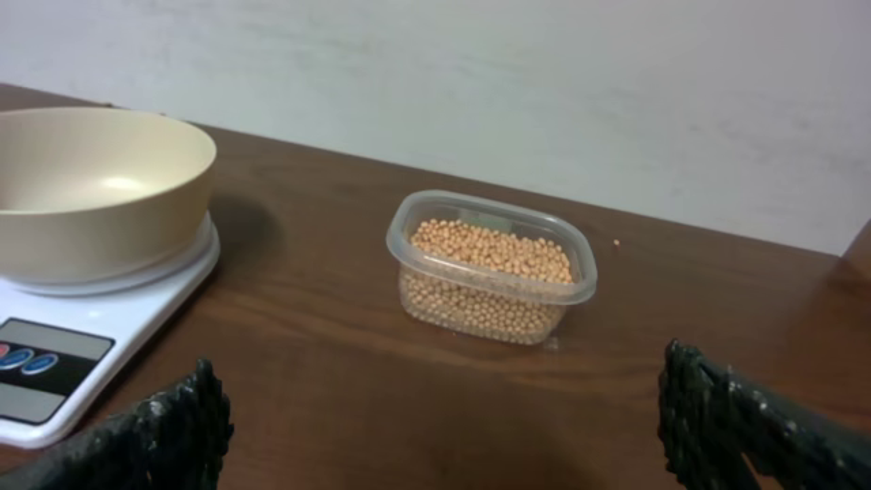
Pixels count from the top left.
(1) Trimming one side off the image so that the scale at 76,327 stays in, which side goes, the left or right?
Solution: Right
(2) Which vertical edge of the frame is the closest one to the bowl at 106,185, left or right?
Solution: Left
